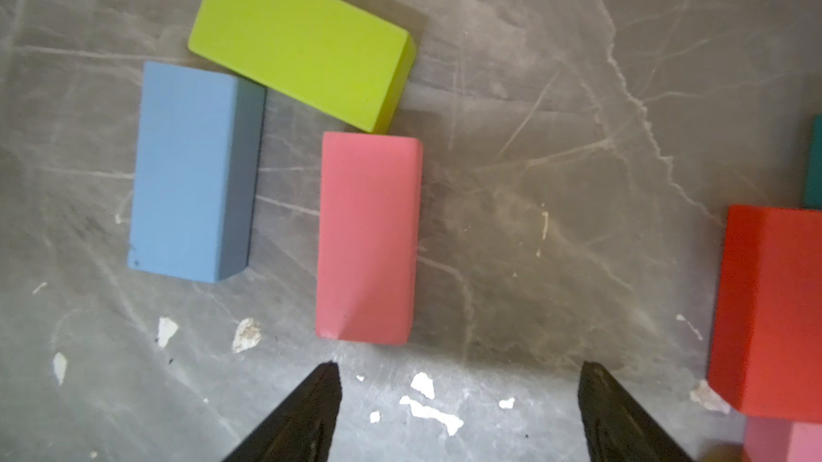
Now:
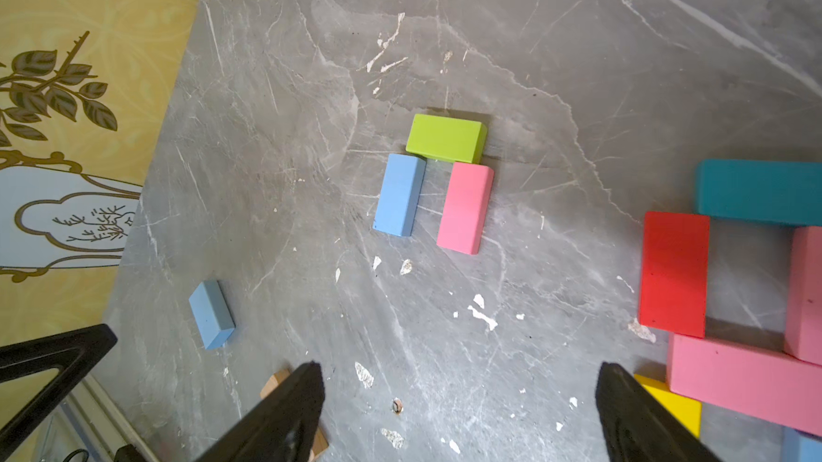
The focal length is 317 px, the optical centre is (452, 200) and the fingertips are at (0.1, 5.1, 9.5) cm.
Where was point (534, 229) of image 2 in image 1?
[529, 239]
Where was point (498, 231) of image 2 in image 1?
[455, 246]
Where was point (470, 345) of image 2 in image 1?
out of view
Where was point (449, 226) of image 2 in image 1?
[335, 265]
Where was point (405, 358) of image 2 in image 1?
out of view
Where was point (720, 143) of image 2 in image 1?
out of view
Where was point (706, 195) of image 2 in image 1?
out of view
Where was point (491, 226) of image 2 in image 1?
[438, 236]
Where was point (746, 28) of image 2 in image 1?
out of view
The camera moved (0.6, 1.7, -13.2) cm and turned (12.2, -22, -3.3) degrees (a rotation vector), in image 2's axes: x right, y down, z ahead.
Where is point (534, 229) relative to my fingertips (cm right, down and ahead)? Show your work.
Match in image 1: (529, 239)
Lens distortion: small
Without the rotation = (529, 239) rotated by (-12.2, 22, 3.3) degrees = (684, 337)
Shift in x = 684 - 534 = 150 px
Pixels from centre = 684 - 452 = 232 px
Depth = (focal length × move right - pixels from centre × move ahead) / shift = (317 × 0.6 - 232 × (-13.2)) / 150 = (190.2 - (-3062.4)) / 150 = 3252.6 / 150 = 21.7 cm
Right of the camera ≈ 5.6 cm
Down from the camera ≈ 1.8 cm
Offset = (right, down, depth) - fingertips = (5.6, 1.8, 21.7) - (0.1, 5.1, 9.5) = (5.5, -3.3, 12.2) cm
Between the fingers? no
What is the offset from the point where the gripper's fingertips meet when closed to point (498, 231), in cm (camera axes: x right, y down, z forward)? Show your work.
Match in image 1: (455, 246)
Lens distortion: small
Without the rotation = (455, 246) rotated by (-12.2, 22, 3.3) degrees = (583, 330)
Shift in y = 330 - 231 = 99 px
Pixels from centre = 330 - 200 = 130 px
Depth = (focal length × move down - pixels from centre × move ahead) / shift = (317 × 1.7 - 130 × (-13.2)) / 99 = (538.9 - (-1716)) / 99 = 2254.9 / 99 = 22.8 cm
Right of the camera ≈ 3.3 cm
Down from the camera ≈ 2.0 cm
Offset = (right, down, depth) - fingertips = (3.3, 2.0, 22.8) - (0.1, 5.1, 9.5) = (3.2, -3.1, 13.3) cm
Between the fingers? no
